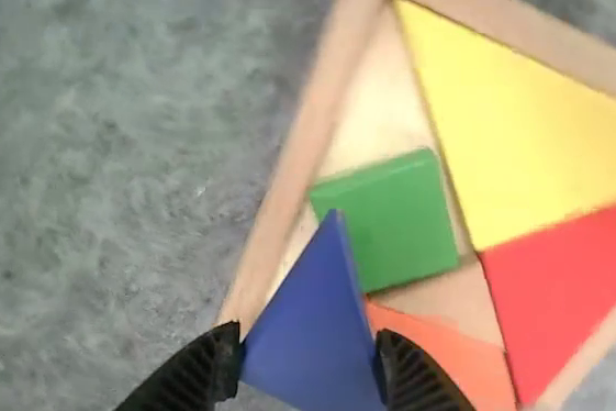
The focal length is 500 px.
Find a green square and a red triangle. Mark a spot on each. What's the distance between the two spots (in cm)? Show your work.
Green square: pixel (388, 219), depth ≈ 14.3 cm
Red triangle: pixel (566, 273), depth ≈ 15.8 cm
Difference in the image plane ≈ 6.1 cm
Depth difference = 15.8 − 14.3 = 1.5 cm
Straight-line distance = √(difference in the image plane² + depth difference²) = √(6.1² + 1.5²) = 6.3 cm
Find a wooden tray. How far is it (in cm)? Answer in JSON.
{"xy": [278, 234], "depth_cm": 14.8}
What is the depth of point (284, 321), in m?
0.120
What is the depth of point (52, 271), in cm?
15.8
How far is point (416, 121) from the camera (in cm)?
14.0
